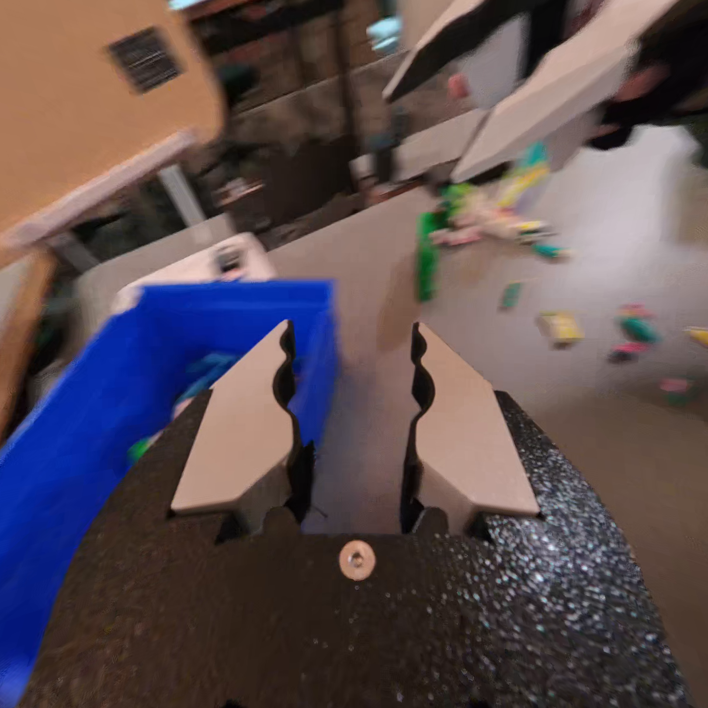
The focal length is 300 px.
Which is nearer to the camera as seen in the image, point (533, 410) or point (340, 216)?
point (533, 410)

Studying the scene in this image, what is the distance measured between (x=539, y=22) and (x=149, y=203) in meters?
2.398

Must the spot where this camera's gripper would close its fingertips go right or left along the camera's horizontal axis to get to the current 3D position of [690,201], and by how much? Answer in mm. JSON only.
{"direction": "right", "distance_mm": 424}

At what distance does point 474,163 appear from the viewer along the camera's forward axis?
129 millimetres

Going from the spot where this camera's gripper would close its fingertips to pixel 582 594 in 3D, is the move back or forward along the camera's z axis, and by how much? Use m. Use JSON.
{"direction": "back", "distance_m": 0.103}

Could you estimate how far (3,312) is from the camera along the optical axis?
36.6cm

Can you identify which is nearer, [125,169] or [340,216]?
[125,169]

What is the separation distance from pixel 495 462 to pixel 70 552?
0.345 m

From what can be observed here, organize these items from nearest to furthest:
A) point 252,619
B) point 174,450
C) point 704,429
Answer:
point 252,619 → point 174,450 → point 704,429

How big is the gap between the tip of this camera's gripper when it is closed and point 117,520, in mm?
115

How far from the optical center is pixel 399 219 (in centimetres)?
46.1

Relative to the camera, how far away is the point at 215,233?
53.3 cm

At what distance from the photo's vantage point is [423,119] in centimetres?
226.5

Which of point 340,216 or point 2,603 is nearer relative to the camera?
point 2,603

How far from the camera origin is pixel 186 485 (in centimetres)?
6.5

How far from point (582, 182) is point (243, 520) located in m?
0.587

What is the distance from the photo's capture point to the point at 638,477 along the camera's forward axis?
0.740ft

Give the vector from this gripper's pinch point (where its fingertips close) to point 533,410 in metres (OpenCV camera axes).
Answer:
(0.161, 0.066, 0.114)

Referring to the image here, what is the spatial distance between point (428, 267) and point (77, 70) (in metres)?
0.384

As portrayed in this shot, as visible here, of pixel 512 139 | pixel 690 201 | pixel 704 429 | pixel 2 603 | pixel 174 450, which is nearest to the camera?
pixel 174 450

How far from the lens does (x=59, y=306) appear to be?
0.491m

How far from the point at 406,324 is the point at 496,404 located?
0.867ft

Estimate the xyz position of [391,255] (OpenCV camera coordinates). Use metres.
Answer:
(0.053, -0.138, 0.417)

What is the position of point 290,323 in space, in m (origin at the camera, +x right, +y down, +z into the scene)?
(-0.028, -0.013, 0.131)

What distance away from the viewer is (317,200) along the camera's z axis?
0.550 metres

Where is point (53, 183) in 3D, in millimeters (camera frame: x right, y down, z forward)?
(-287, -162, 283)

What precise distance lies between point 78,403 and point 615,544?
1.131ft
